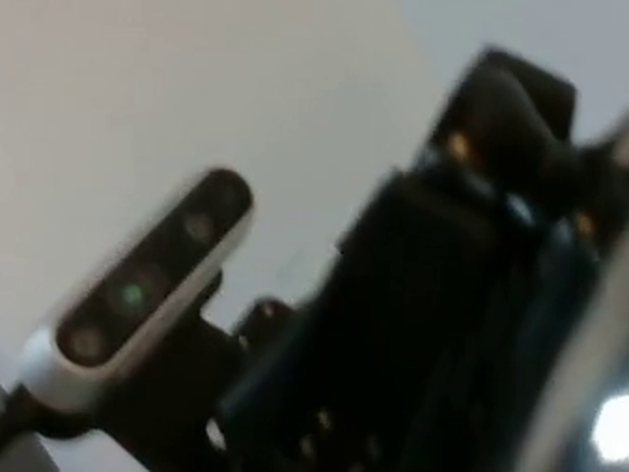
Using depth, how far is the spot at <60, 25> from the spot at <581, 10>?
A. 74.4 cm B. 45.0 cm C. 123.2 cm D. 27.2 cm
B.
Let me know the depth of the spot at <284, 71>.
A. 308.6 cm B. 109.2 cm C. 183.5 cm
B.
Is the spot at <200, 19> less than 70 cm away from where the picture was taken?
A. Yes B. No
B.
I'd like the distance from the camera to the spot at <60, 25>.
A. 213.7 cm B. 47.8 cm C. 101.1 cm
C.
